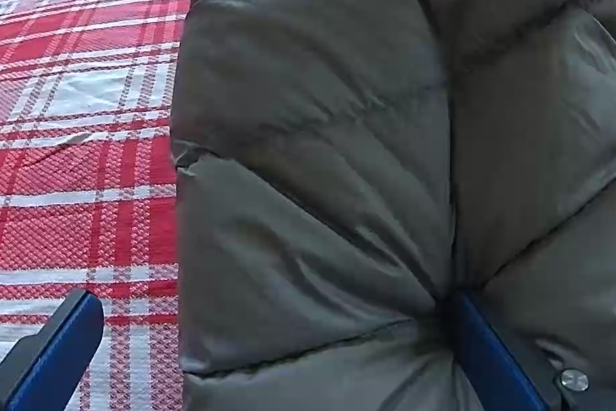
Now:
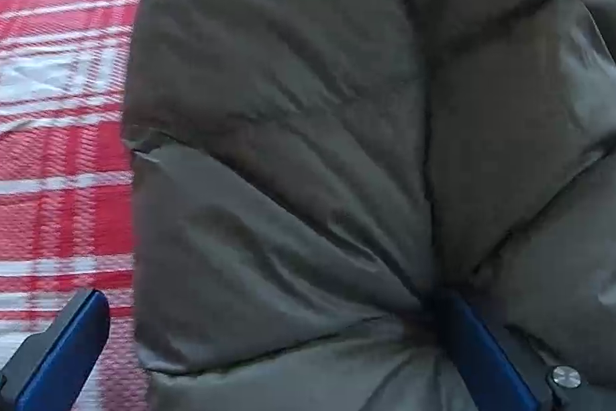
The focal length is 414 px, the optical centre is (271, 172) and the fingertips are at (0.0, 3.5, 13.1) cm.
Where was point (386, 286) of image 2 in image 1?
[408, 290]
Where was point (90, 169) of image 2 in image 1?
[146, 181]
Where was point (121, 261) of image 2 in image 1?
[175, 270]
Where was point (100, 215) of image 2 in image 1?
[155, 225]
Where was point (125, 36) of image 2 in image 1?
[176, 52]
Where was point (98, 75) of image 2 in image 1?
[153, 90]
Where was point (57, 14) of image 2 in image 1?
[109, 30]
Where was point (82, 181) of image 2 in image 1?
[138, 193]
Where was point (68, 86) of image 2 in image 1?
[122, 100]
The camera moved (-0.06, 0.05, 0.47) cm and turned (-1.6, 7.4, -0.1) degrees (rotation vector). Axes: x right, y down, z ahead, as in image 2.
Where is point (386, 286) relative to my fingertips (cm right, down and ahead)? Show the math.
Match in image 1: (408, 290)
Lens distortion: too large to triangulate
Depth by eye ≈ 9.5 cm
Right of the camera ≈ 2.8 cm
Down from the camera ≈ 2.8 cm
From the fingertips = (right, down, depth) − fingertips = (2.8, 2.8, 9.5) − (0.0, 3.5, 13.1) = (2.8, -0.7, -3.6) cm
If I closed now, would that point be between the fingertips? maybe
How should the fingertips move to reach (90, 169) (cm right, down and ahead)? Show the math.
Match in image 1: (146, 181)
Lens distortion: too large to triangulate
Depth by eye ≈ 16.2 cm
Right of the camera ≈ -7.6 cm
Down from the camera ≈ -0.1 cm
From the fingertips = (right, down, depth) − fingertips = (-7.6, -0.1, 16.2) − (0.0, 3.5, 13.1) = (-7.6, -3.6, 3.1) cm
If I closed now, would that point be between the fingertips? no
